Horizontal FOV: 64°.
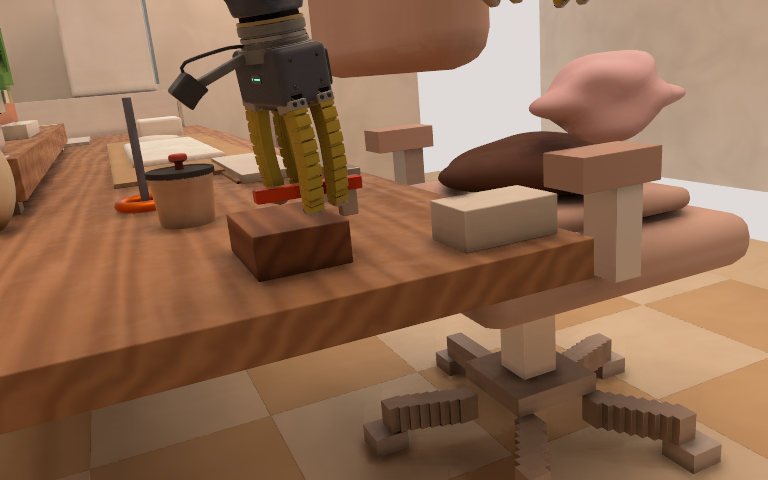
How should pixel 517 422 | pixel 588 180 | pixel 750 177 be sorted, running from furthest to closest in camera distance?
pixel 750 177
pixel 517 422
pixel 588 180

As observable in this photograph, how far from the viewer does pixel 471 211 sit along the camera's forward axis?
0.682m

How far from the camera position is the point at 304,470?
153.8 centimetres

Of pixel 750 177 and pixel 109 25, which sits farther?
pixel 750 177

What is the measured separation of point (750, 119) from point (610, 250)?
3.637 m

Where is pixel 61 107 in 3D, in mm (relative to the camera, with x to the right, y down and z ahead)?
(-1696, -697, 3221)

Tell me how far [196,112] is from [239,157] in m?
3.092

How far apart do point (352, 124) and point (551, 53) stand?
2045 millimetres

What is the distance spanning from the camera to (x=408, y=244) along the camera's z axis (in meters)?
0.750

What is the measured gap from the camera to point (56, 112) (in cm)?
321.7

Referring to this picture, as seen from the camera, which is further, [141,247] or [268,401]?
[268,401]

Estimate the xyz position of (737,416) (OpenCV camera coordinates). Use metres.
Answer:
(0.927, 0.463, 1.606)

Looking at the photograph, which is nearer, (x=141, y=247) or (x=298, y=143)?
(x=298, y=143)

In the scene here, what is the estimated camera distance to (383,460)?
155.1 cm

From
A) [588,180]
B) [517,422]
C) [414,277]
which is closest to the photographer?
[414,277]

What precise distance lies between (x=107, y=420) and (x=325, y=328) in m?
1.555

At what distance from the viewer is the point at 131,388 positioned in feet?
1.731

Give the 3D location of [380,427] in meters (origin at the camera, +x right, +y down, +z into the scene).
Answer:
(-0.009, 0.492, 1.608)

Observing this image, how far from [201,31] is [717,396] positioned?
3953mm

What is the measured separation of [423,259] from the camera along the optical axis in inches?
27.01

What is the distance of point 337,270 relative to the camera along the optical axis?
26.51 inches

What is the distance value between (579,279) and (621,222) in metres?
0.374

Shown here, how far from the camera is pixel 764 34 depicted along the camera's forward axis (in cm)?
380.8
